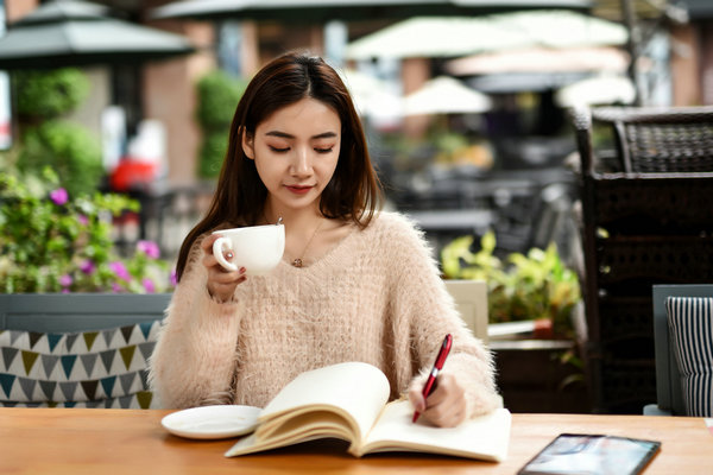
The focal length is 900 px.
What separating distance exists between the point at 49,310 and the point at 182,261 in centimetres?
89

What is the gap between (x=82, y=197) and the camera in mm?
4020

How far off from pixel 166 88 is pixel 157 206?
5.75 meters

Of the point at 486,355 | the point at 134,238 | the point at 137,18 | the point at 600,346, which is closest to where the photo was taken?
the point at 486,355

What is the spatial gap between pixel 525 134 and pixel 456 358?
96.5ft

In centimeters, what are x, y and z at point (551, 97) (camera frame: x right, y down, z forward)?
(611, -436, 2825)

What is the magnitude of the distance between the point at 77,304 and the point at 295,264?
39.7 inches

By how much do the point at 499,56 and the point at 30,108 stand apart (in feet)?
28.1

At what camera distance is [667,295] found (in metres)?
2.25

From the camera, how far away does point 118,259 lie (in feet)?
14.8

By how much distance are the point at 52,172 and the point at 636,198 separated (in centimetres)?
246

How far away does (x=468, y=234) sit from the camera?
793 centimetres

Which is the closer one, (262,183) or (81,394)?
(262,183)

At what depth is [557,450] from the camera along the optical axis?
1.56 m

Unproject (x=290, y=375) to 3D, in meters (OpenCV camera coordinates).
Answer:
(-0.15, 0.32, 2.12)

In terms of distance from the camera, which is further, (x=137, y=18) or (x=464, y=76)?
(x=464, y=76)

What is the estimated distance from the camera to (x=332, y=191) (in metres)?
2.29

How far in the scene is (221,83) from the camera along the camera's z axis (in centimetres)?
1603

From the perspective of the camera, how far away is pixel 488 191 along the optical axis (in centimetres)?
1135

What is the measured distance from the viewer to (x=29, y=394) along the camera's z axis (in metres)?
2.77

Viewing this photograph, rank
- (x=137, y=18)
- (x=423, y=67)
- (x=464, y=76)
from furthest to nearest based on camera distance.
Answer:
(x=423, y=67), (x=464, y=76), (x=137, y=18)

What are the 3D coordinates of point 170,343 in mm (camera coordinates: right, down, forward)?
(-428, 245, 2078)

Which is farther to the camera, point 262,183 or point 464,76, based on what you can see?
point 464,76
